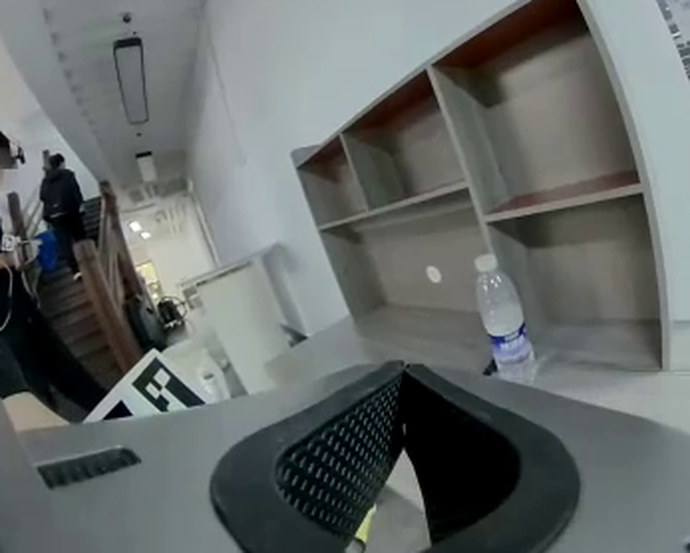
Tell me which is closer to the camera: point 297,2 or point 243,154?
point 297,2

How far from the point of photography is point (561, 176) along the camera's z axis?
1.299 feet

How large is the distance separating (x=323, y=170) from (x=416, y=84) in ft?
1.702

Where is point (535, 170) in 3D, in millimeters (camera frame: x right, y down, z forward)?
(328, -177, 428)

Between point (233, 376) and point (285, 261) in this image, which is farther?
point (233, 376)

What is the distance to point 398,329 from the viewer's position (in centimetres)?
81.6

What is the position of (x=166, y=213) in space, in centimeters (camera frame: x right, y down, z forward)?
(-265.6, -81.9, 419.5)

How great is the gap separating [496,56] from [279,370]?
91.8 centimetres

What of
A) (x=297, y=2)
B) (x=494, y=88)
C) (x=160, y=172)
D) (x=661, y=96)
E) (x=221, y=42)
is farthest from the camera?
(x=160, y=172)

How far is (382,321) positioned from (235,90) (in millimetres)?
1456

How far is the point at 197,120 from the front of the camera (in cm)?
252.3

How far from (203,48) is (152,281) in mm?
3430

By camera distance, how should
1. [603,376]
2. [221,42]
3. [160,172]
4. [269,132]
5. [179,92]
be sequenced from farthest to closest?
[160,172]
[179,92]
[221,42]
[269,132]
[603,376]

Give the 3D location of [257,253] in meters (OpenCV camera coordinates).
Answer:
(-0.393, -0.095, 1.363)

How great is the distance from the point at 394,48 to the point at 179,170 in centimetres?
432.3

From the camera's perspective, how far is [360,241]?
99.4 cm

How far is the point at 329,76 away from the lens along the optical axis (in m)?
0.772

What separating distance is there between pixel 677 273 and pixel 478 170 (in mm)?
371

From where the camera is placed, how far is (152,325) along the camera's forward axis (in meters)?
3.628

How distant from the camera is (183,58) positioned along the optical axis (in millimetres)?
2098

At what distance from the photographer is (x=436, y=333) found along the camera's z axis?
706 mm

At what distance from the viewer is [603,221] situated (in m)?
0.372

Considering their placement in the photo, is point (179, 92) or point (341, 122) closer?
point (341, 122)
